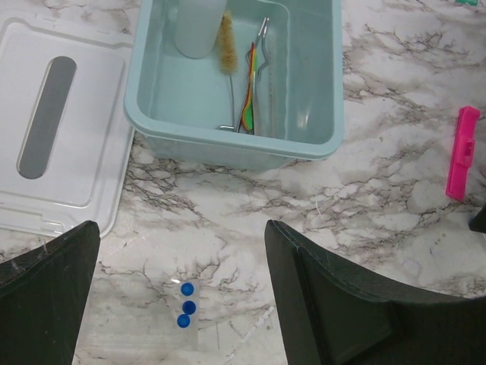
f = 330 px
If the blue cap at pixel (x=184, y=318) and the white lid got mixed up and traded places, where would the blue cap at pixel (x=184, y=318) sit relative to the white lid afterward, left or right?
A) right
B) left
B)

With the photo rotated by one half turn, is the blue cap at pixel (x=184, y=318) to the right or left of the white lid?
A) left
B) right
A)

